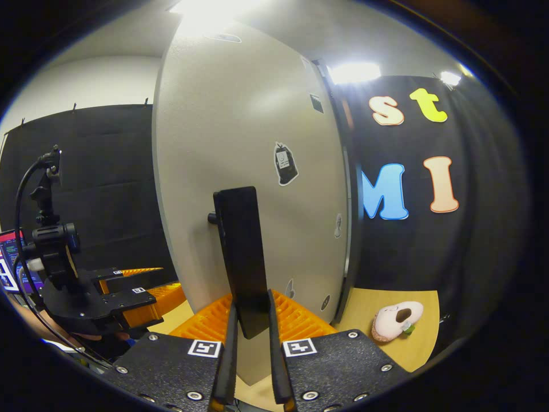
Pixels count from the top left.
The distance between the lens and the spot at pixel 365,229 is 30.4 inches.
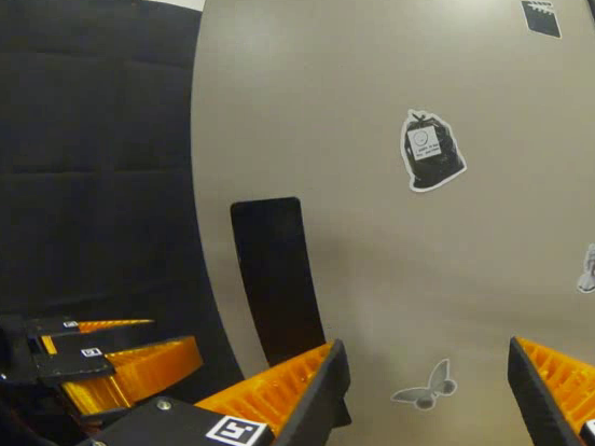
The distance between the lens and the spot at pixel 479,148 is 8.6 inches.
